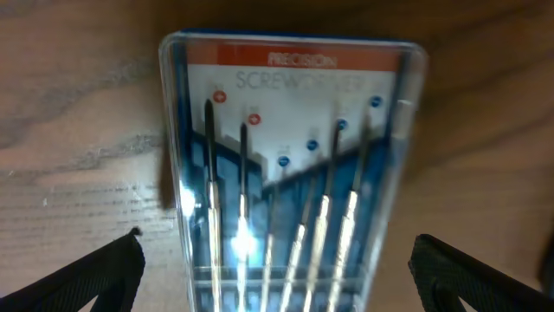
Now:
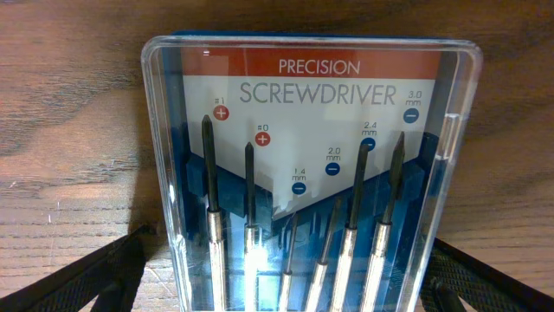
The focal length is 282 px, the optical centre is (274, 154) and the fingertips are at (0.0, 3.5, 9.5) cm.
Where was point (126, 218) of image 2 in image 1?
[114, 199]
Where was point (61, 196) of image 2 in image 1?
[55, 182]
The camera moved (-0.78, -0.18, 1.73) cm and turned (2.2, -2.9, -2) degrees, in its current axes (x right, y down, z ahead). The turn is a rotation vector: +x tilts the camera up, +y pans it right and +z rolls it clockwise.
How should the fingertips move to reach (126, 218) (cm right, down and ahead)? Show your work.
Same point in image 1: (114, 199)
Lens distortion: small
Corrected for the turn = (114, 199) rotated by (-2.2, 2.9, 2) degrees = (130, 204)
Shift in y = 204 - 218 = -14 px
Pixels from centre = 204 - 154 = 50 px
Depth = (focal length * move down - pixels from centre * move ahead) / shift = (282 * (-0.18) - 50 * 1.73) / (-14) = (-50.76 - 86.5) / (-14) = -137.26 / (-14) = 9.8 cm
Right of the camera = (x - centre x) * depth / focal length = (126 - 274) * 9.8 / 282 = -5.1 cm
Down from the camera = (y - centre y) * depth / focal length = (218 - 154) * 9.8 / 282 = 2.2 cm
Offset = (right, down, depth) - fingertips = (-5.1, 2.2, 9.8) - (0.0, 3.5, 9.5) = (-5.1, -1.3, 0.3) cm
Would the fingertips close on that exact spot? no
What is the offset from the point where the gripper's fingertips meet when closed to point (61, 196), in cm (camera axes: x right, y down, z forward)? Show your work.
Same point in image 1: (55, 182)
Lens distortion: small
Corrected for the turn = (55, 182) rotated by (-2.2, 2.9, 2) degrees = (75, 185)
Shift in x = 75 - 61 = 14 px
Pixels from centre = 75 - 274 = -199 px
Depth = (focal length * move right - pixels from centre * move ahead) / shift = (282 * (-0.78) - (-199) * 1.73) / 14 = (-219.96 - (-344.27)) / 14 = 124.31 / 14 = 8.9 cm
Right of the camera = (x - centre x) * depth / focal length = (61 - 274) * 8.9 / 282 = -6.7 cm
Down from the camera = (y - centre y) * depth / focal length = (196 - 154) * 8.9 / 282 = 1.3 cm
Offset = (right, down, depth) - fingertips = (-6.7, 1.3, 8.9) - (0.0, 3.5, 9.5) = (-6.7, -2.2, -0.6) cm
Would the fingertips close on that exact spot? no
